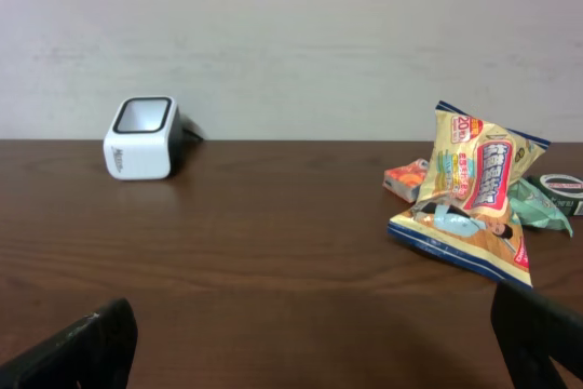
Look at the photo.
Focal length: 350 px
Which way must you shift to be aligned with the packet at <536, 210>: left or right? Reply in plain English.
Relative to the gripper, the packet at <536, 210> is on the right.
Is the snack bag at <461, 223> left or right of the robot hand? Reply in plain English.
The lateral correction needed for the snack bag at <461, 223> is to the right.
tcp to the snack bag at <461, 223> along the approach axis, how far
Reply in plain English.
The axial distance from the jaws to the snack bag at <461, 223> is 21.2 centimeters.
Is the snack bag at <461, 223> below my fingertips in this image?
Nope.
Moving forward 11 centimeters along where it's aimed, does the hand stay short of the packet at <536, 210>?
Yep
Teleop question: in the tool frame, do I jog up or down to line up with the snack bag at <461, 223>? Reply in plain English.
For pointing at the snack bag at <461, 223>, the required vertical shift in the gripper frame is down.
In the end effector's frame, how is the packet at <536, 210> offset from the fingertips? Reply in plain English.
The TCP reaches the packet at <536, 210> after a tool-frame translation of 25.0 centimeters to the right, 10.2 centimeters down and 26.6 centimeters forward.
